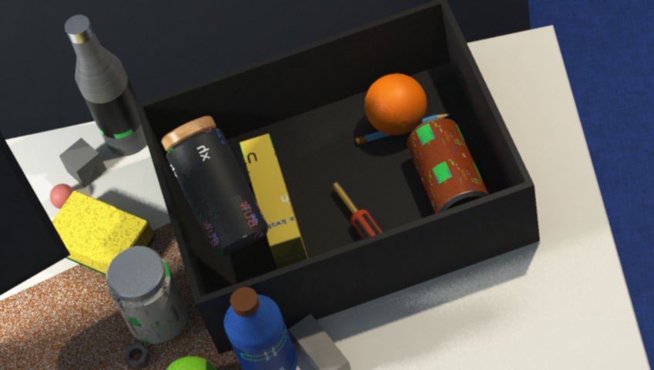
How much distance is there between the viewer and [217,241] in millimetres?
1811

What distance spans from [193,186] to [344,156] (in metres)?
0.255

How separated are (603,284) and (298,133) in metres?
0.438

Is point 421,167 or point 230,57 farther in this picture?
point 230,57

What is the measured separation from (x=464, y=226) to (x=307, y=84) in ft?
1.026

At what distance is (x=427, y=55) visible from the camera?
2031mm

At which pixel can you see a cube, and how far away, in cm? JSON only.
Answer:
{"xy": [82, 163], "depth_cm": 202.0}

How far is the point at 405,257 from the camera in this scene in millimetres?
1831

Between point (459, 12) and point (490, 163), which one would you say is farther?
point (459, 12)

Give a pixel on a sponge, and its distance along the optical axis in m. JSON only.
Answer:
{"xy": [99, 231], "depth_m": 1.954}

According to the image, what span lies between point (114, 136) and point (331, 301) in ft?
1.236

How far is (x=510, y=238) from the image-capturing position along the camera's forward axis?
1.866 m

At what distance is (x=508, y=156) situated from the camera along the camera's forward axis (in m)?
1.854

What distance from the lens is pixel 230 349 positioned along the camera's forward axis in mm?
1875

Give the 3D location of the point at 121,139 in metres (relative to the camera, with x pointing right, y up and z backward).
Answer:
(-0.260, 0.057, -2.032)

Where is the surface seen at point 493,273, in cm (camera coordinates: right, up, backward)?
(19.6, -10.3, -187.9)

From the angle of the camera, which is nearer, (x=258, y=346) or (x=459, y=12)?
(x=258, y=346)

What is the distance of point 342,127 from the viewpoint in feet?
6.642

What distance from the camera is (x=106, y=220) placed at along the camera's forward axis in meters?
1.962
